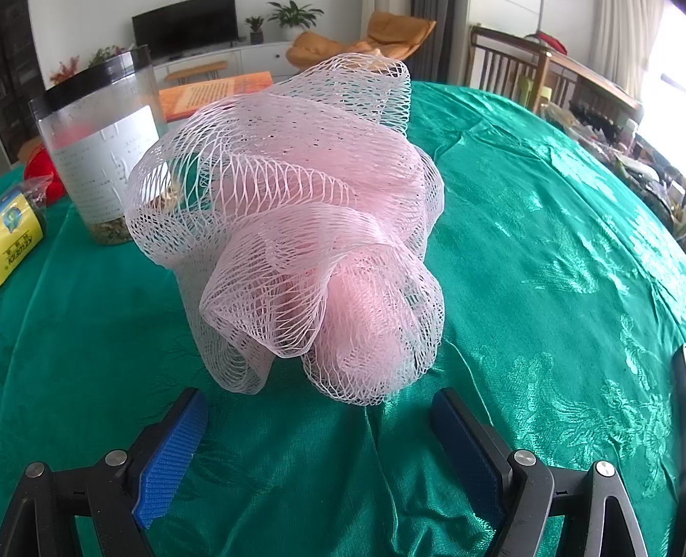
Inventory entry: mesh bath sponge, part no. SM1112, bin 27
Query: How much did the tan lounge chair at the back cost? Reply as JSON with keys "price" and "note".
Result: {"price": null, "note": "can't tell the price from a photo"}
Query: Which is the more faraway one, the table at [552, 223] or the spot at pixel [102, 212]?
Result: The table at [552, 223] is the farther one.
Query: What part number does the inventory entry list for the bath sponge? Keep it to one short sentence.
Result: The part number listed is SM1112.
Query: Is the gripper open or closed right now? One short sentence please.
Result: The gripper is open.
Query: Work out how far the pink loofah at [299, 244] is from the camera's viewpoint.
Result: It's roughly 79 mm from the lens.
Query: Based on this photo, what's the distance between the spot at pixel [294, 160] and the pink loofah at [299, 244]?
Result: The distance is about 30 mm.
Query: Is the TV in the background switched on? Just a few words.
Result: No, its screen is dark.
